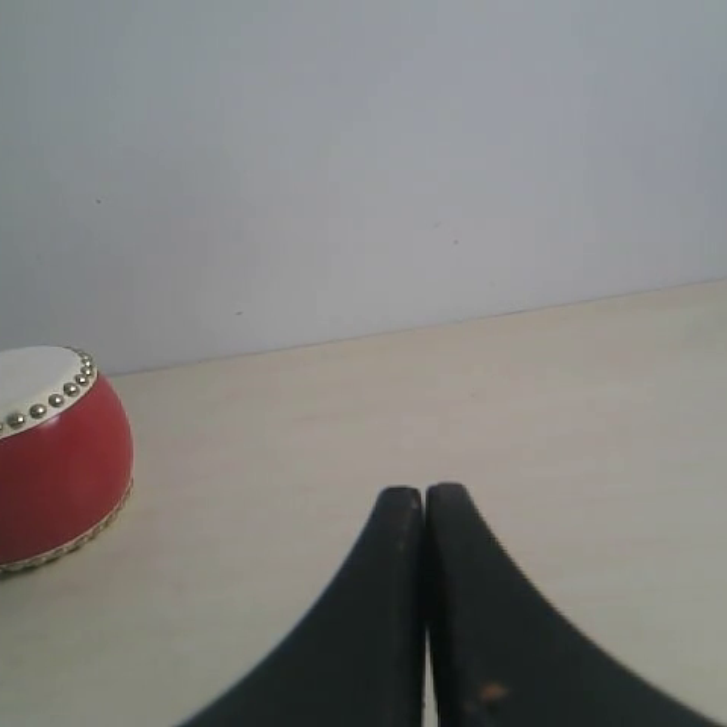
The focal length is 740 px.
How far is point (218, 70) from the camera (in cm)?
57.6
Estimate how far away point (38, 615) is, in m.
0.420
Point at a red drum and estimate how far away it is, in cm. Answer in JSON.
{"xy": [31, 455], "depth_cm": 43.0}
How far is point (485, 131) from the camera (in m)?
0.622
